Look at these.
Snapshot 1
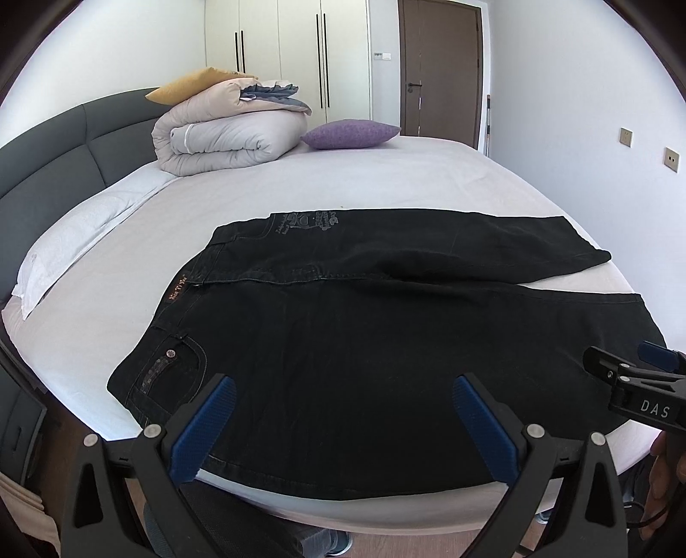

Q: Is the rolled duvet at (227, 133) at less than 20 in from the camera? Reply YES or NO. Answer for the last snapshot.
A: NO
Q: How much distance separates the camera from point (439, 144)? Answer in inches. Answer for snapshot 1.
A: approx. 46.2 in
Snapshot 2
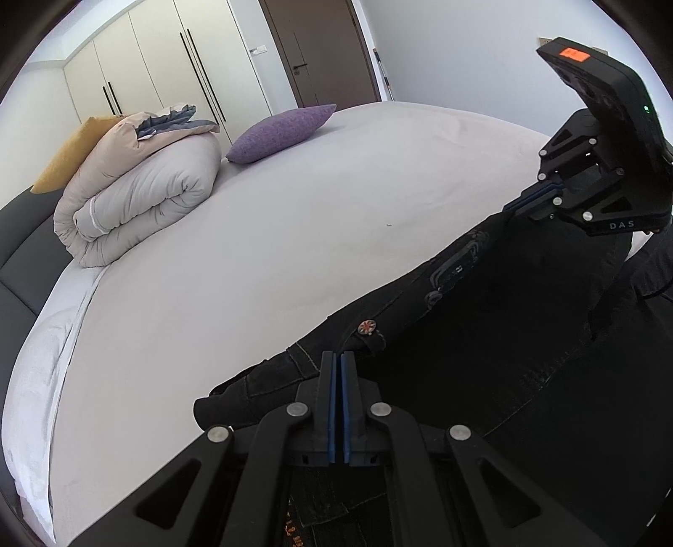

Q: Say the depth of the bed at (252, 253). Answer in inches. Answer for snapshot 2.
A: approx. 15.8 in
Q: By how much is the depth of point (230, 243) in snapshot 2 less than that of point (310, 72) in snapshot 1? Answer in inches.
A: 54.1 in
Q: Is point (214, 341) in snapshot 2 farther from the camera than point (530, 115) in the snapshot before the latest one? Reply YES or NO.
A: NO
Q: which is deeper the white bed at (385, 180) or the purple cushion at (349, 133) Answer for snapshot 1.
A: the purple cushion
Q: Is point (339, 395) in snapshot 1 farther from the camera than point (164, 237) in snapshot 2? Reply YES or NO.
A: NO
